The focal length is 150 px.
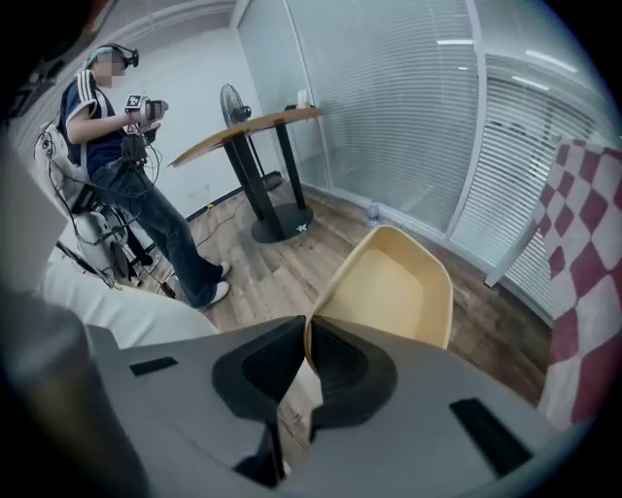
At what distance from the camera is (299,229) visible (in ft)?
3.485

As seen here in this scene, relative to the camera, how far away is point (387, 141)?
0.669m

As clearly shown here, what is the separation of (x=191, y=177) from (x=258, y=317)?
6.884 ft

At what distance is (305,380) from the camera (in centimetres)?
47.1

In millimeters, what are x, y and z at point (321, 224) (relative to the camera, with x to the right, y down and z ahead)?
(72, -162, 1067)

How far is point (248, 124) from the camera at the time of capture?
1.310 ft

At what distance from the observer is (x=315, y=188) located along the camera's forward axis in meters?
1.523

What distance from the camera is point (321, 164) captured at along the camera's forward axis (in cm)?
127.0

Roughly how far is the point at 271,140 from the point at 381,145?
1.749m

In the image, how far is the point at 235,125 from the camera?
38.9cm

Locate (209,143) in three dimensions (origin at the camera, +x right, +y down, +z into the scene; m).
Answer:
(-0.364, -0.367, 0.397)

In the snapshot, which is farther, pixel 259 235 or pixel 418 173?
pixel 259 235

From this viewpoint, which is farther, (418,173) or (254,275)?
(254,275)

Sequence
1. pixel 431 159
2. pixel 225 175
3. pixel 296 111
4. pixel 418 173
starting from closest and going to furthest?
pixel 296 111 → pixel 431 159 → pixel 418 173 → pixel 225 175

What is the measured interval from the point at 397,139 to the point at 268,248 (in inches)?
40.85

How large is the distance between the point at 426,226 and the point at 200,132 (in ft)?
8.253

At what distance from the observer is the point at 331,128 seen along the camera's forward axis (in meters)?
0.914
